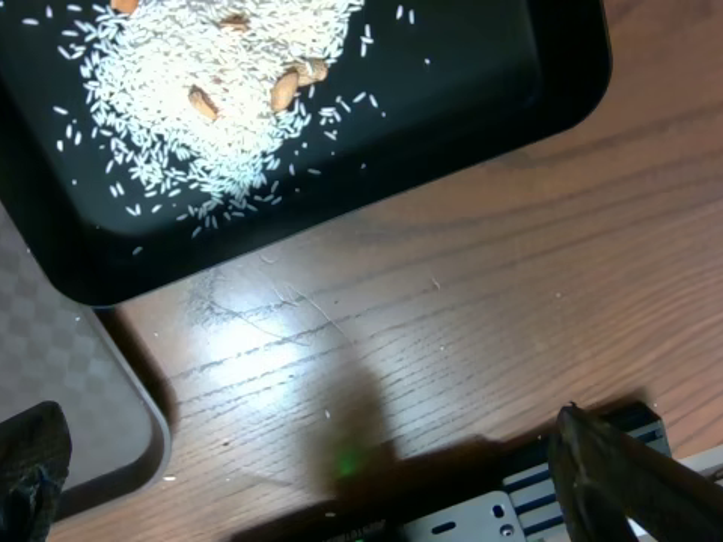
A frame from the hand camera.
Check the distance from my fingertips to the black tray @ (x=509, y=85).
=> About 8.9 inches straight-line.
